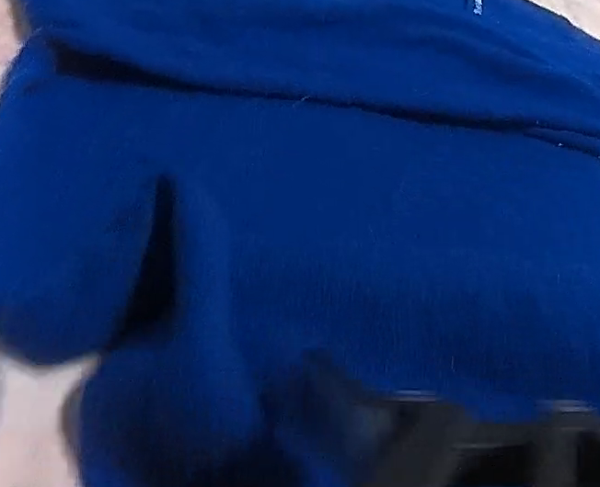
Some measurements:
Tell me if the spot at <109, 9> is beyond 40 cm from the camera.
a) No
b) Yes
a
